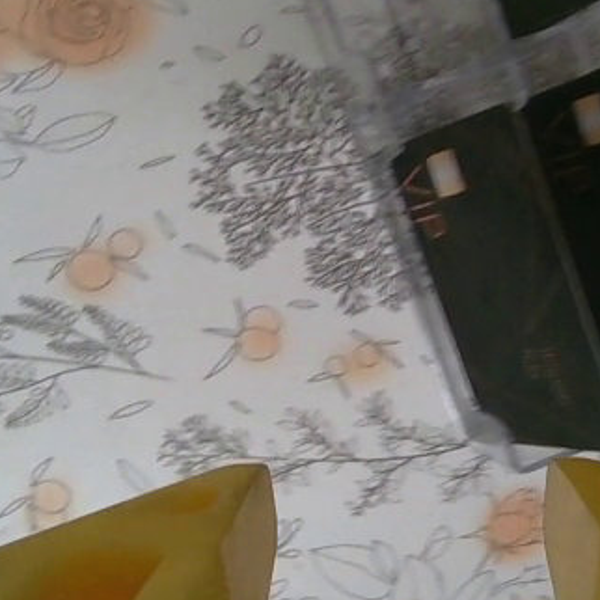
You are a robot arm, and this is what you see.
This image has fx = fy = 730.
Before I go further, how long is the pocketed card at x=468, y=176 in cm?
8.1 cm
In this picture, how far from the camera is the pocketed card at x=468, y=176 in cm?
17.4 cm
